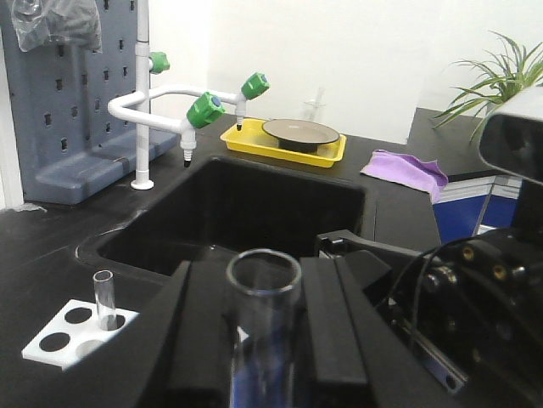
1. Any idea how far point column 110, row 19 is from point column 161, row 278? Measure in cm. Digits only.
56.5
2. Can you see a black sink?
yep
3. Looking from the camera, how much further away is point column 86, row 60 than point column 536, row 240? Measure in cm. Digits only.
62.9
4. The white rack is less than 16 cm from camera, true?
nope
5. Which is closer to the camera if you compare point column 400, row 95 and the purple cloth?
purple cloth
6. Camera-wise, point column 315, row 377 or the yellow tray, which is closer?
point column 315, row 377
